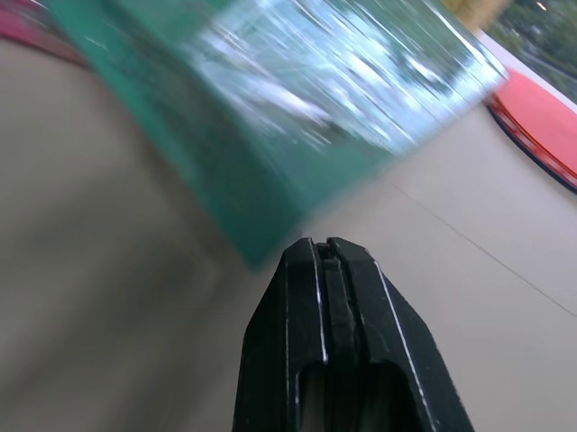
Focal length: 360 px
Q1. How far from the spot at pixel 50,371 is the spot at pixel 20,395 (centimeters)? Tell me briefly.
A1. Looks like 0.6 cm.

Q2. Camera-to-spot at pixel 554,285 range (centimeters)? Answer in a sentence.
A2. It's about 18.6 cm away.

Q3. Work out how far the spot at pixel 32,53 is from the spot at pixel 138,353. In centimeters, please. Answer in a sentence.
A3. It comes to 11.2 cm.

Q4. In this image, is the spot at pixel 20,395 over 4 cm away from the camera? Answer yes or no.
A4. yes

